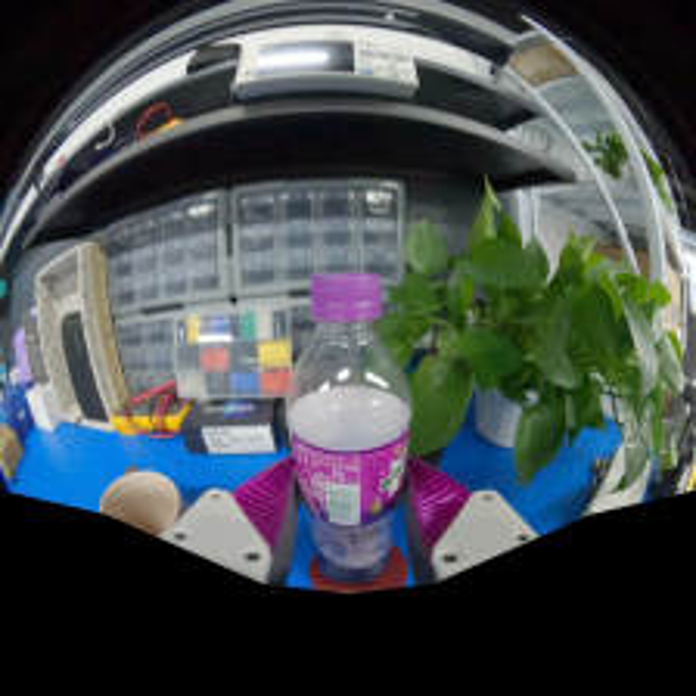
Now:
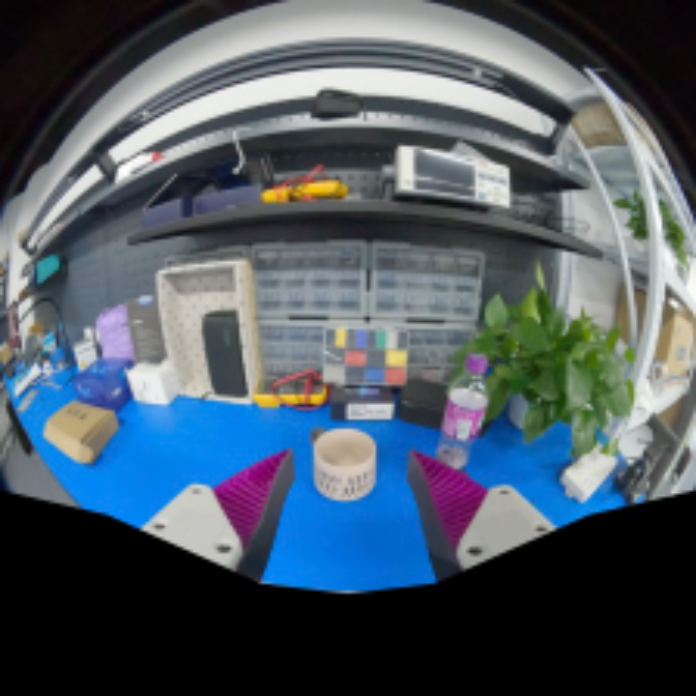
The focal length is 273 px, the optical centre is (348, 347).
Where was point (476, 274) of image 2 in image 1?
[394, 215]
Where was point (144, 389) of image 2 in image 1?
[36, 413]
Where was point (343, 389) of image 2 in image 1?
[203, 408]
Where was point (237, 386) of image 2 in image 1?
[97, 407]
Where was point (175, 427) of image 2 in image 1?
[51, 454]
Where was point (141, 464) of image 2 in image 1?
out of view
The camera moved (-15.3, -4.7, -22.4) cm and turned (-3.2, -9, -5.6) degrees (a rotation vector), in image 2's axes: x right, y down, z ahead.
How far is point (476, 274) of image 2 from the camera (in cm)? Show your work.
Same point in image 1: (394, 215)
Lens distortion: too large to triangulate
Depth ≈ 58.9 cm
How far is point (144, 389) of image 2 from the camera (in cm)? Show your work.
Same point in image 1: (36, 413)
Lens distortion: too large to triangulate
Depth ≈ 58.3 cm
